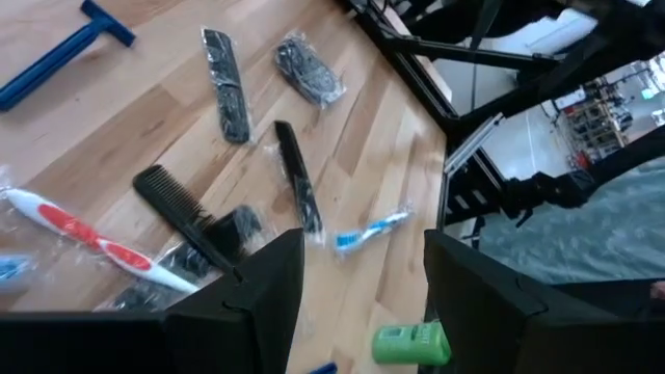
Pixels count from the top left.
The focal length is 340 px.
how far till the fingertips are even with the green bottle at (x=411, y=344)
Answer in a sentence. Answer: To be level with the green bottle at (x=411, y=344), the gripper must still advance 0.159 meters.
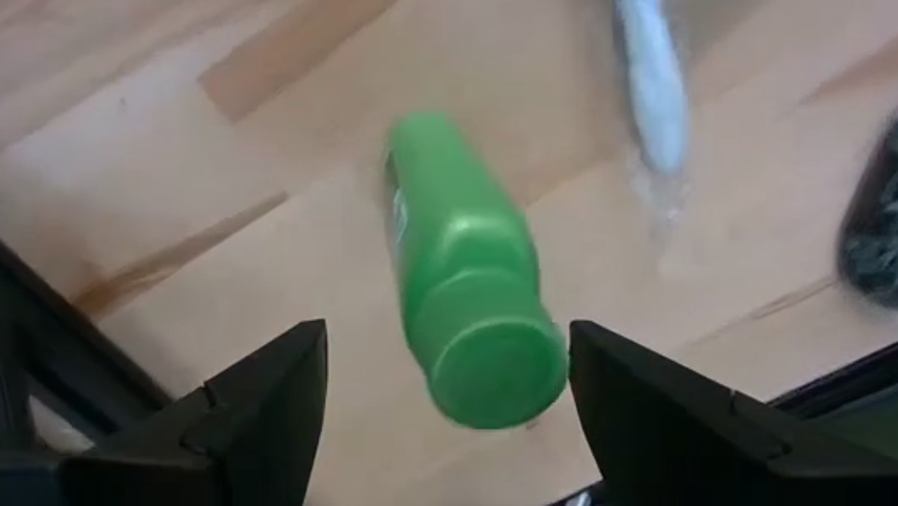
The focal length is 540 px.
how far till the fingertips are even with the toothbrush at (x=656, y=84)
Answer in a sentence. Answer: To be level with the toothbrush at (x=656, y=84), the gripper must still advance 0.070 meters.
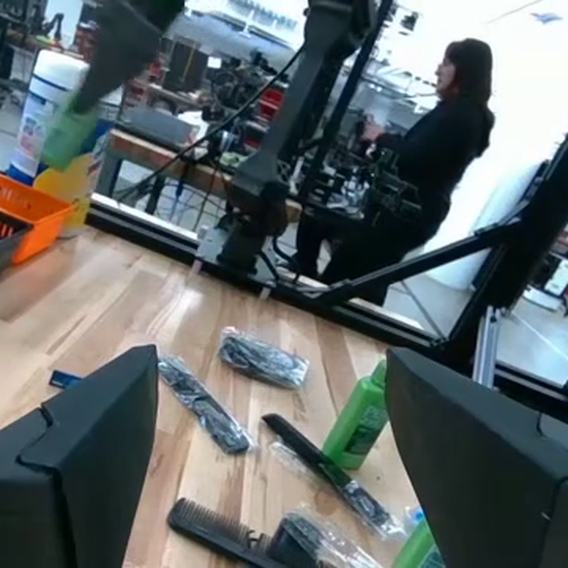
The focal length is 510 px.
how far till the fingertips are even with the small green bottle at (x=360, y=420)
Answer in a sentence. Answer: To be level with the small green bottle at (x=360, y=420), the gripper must still advance 0.260 meters.
